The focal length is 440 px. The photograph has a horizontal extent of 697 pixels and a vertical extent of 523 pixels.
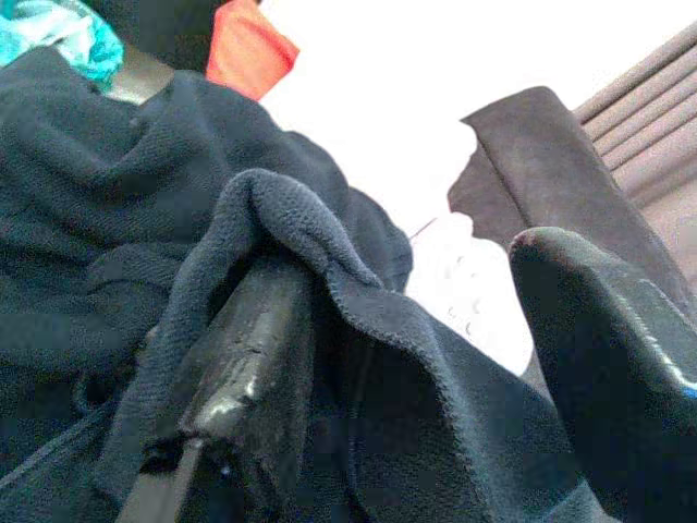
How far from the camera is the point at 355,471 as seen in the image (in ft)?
0.308

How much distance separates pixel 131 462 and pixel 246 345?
3.4cm

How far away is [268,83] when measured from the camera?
30.20 inches

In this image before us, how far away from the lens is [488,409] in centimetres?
8.3

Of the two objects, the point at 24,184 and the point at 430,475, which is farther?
the point at 24,184

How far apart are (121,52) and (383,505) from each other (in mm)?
1201

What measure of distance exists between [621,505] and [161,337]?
0.253 feet

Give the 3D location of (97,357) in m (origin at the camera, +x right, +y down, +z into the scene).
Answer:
(-0.052, 0.021, 0.091)

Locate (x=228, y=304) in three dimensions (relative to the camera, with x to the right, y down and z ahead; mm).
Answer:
(-20, 8, 74)

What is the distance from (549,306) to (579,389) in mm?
17

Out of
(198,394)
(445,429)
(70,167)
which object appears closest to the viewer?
(198,394)

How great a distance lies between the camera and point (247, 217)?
0.268 ft

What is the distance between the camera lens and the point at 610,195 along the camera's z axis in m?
0.952

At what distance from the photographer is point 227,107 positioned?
0.122 meters

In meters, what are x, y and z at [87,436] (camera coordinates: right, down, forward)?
(-0.053, 0.037, 0.090)

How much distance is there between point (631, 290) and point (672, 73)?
1356mm

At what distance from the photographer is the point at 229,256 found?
0.080 metres

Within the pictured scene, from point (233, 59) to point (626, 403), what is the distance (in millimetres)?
810

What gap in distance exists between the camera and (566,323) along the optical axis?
79 mm

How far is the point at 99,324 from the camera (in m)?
0.094

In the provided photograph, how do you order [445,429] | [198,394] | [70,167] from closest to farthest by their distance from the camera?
[198,394]
[445,429]
[70,167]

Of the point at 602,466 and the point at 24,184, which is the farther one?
the point at 24,184

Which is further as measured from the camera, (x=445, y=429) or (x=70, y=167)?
(x=70, y=167)
